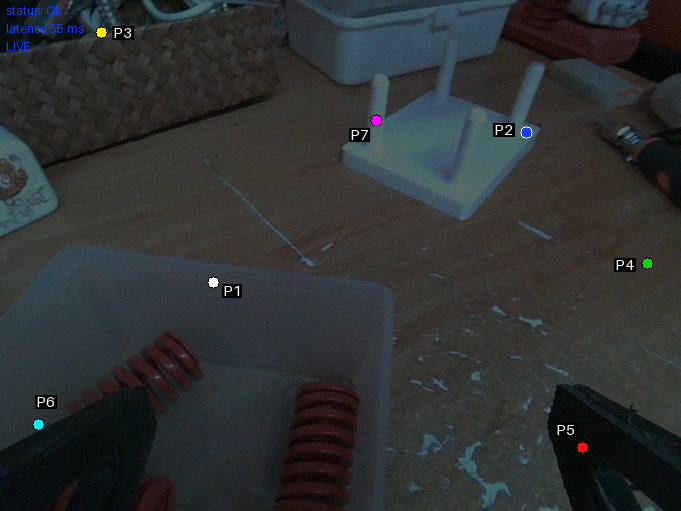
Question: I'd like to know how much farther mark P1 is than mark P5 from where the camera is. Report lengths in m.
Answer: About 0.098 meters

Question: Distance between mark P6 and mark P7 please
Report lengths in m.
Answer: About 0.283 meters

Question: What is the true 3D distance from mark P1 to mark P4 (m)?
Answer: About 0.296 meters

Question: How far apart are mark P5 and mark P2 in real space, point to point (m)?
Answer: About 0.364 meters

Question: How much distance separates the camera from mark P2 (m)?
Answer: About 0.387 meters

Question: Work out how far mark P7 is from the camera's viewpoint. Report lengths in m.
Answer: About 0.330 meters

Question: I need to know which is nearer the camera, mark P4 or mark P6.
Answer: Mark P6

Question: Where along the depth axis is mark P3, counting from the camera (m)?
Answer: About 0.301 meters

